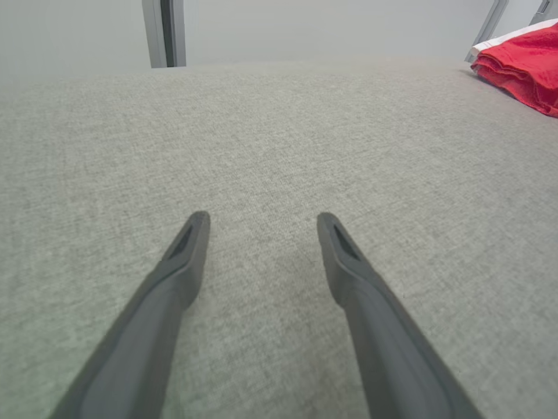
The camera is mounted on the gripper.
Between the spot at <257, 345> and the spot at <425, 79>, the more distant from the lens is the spot at <425, 79>.
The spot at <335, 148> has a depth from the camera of 167 millimetres.
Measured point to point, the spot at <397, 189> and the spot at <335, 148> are 42 millimetres apart.
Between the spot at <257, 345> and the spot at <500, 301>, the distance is 96 millimetres.
